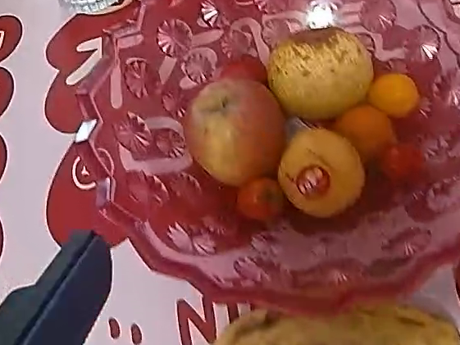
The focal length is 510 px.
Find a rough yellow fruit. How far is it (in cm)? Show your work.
Pixel: (321, 174)
Edge pixels: (283, 154), (361, 193)
Span in pixels = sqrt((361 - 283)^2 + (193 - 154)^2) = 87 px
True span ≈ 5.3 cm
Depth = focal length * true span / span in pixels = 510 * 5.3 / 87 = 31.1 cm
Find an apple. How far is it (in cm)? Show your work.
Pixel: (234, 125)
Edge pixels: (218, 80), (251, 179)
Span in pixels = sqrt((251 - 218)^2 + (179 - 80)^2) = 104 px
True span ≈ 6.6 cm
Depth = focal length * true span / span in pixels = 510 * 6.6 / 104 = 32.4 cm
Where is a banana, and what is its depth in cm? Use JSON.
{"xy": [261, 340], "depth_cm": 25.2}
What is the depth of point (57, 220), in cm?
32.1
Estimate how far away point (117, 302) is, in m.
0.290
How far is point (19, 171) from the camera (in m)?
0.341
